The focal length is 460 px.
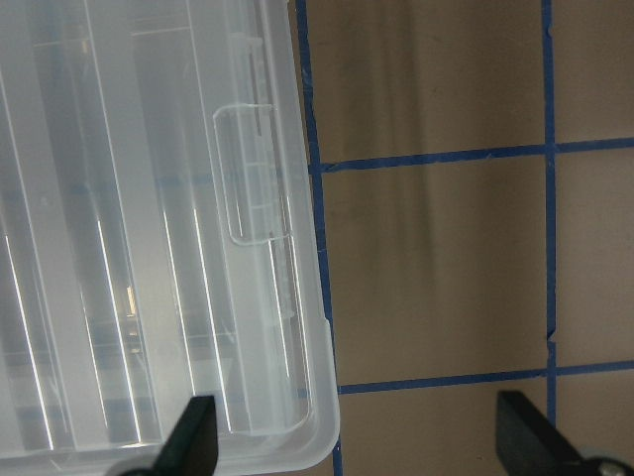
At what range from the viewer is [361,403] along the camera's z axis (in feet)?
1.652

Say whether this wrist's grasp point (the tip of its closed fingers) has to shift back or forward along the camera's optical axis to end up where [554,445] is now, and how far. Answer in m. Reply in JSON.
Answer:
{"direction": "back", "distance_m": 0.048}

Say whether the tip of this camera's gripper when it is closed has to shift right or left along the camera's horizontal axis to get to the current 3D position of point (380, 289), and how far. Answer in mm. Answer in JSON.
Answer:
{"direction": "right", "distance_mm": 53}

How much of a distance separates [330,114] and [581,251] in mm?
297

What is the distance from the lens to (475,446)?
513 mm

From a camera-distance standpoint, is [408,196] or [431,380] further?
[431,380]

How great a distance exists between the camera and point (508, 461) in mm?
136

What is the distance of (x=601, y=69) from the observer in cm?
45.4

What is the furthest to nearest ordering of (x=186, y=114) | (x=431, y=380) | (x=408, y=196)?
(x=431, y=380)
(x=408, y=196)
(x=186, y=114)

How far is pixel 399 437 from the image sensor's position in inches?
20.09

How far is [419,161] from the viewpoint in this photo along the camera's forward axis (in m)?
0.466

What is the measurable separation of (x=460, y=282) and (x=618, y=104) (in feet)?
0.777

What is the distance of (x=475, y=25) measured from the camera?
0.447 m

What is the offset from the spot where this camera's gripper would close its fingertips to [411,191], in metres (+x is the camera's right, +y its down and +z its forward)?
(0.083, -0.105, 0.310)

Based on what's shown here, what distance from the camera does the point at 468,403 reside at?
0.505 m

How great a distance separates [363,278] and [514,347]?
182 millimetres

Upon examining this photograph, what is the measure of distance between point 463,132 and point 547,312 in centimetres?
21.2

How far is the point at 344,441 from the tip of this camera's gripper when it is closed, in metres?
0.391

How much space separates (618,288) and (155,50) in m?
0.528

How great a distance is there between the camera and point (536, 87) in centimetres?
45.6

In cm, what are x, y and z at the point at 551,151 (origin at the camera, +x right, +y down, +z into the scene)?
(23.5, -8.8, 46.6)

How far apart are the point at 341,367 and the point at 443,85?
0.309 metres

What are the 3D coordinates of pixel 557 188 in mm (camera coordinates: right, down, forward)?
(244, -50, 471)

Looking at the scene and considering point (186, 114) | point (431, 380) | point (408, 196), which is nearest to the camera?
point (186, 114)

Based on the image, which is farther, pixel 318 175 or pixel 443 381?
pixel 443 381

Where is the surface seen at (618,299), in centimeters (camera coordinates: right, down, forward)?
(31.9, 6.6, 48.9)

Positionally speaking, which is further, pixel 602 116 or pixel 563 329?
pixel 563 329
